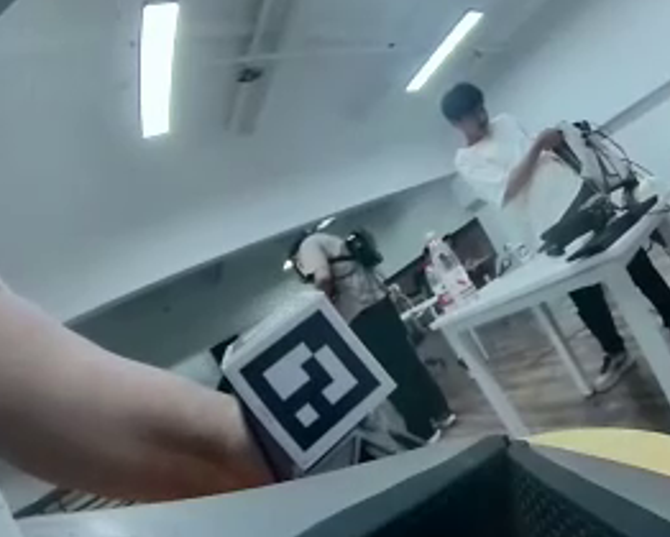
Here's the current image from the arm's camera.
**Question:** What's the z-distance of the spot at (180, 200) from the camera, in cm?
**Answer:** The spot at (180, 200) sits 445.3 centimetres from the camera.

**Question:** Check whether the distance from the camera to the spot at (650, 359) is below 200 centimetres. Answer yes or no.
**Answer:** Yes

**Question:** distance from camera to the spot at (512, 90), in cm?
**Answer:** The spot at (512, 90) is at a depth of 466.6 centimetres.

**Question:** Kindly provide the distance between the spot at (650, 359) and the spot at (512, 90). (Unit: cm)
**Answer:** In the real scene, the spot at (650, 359) and the spot at (512, 90) are separated by 500.9 centimetres, point to point.

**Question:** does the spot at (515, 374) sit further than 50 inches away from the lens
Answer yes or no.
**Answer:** Yes

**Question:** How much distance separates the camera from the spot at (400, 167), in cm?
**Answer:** The distance from the camera to the spot at (400, 167) is 544.8 centimetres.

